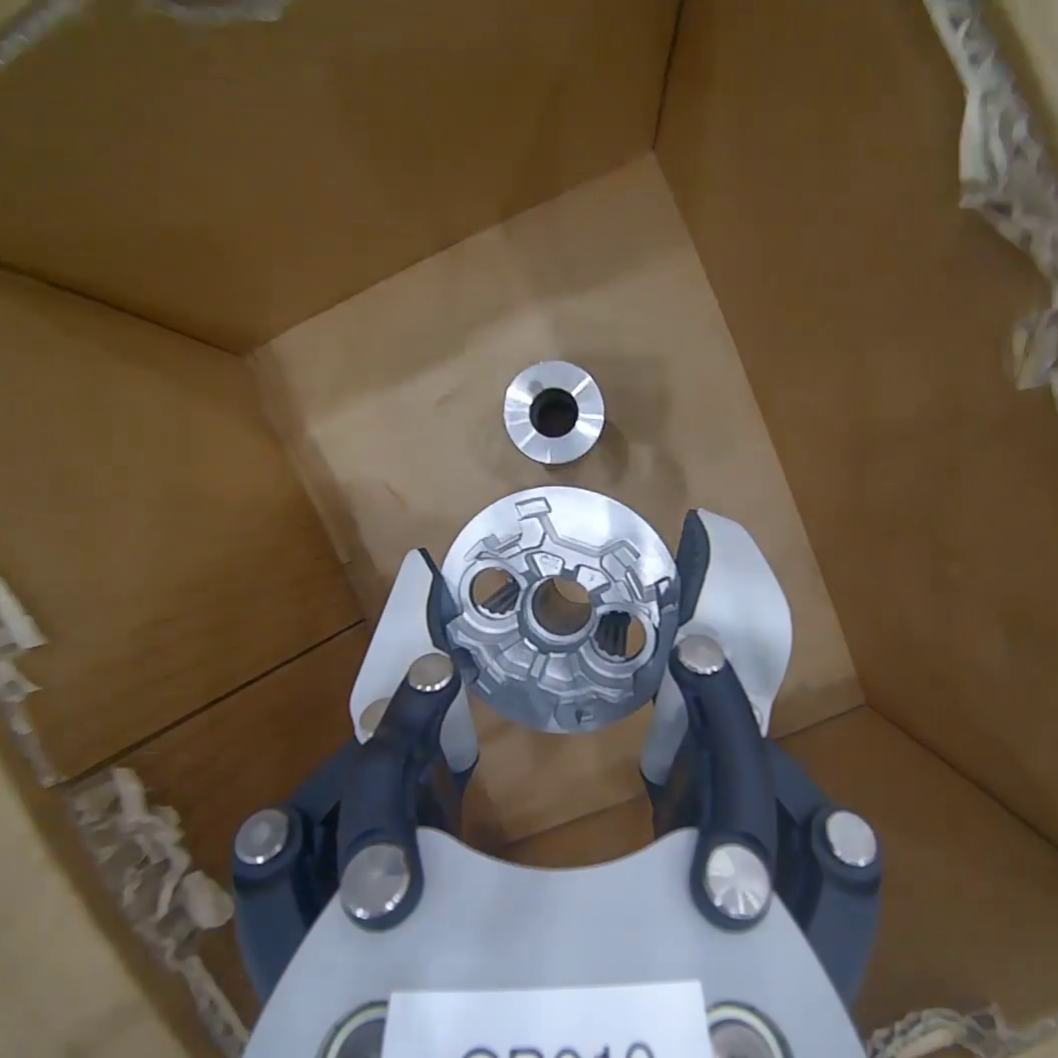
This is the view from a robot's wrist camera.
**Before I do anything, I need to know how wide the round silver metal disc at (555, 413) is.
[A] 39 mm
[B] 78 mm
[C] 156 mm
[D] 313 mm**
[A] 39 mm

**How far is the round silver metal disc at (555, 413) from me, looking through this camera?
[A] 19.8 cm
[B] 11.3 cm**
[A] 19.8 cm

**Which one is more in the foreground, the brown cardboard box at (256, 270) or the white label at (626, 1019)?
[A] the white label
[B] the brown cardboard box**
[A] the white label

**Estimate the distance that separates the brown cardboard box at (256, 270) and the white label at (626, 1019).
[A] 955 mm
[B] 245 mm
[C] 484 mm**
[B] 245 mm

